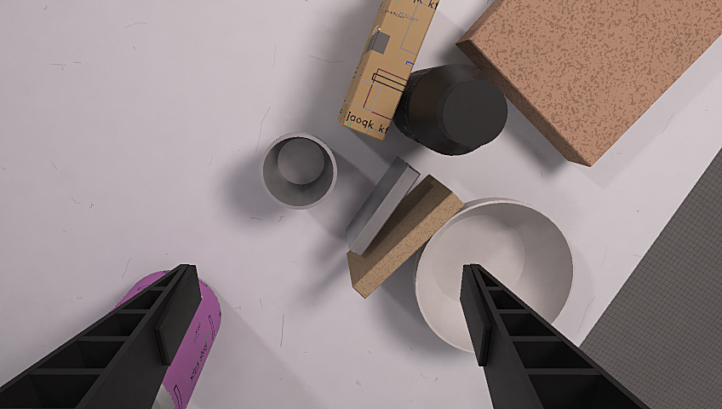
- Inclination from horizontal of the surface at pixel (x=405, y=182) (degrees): 0
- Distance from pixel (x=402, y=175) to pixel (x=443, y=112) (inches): 3.0
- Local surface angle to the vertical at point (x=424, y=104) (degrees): 26
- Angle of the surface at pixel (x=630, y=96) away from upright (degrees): 90
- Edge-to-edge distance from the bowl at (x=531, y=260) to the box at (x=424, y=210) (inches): 0.3
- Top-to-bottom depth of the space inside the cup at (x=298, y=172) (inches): 1.7
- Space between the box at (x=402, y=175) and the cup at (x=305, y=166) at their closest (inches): 1.1
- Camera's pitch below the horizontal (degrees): 76
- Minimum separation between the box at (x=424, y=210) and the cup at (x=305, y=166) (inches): 1.8
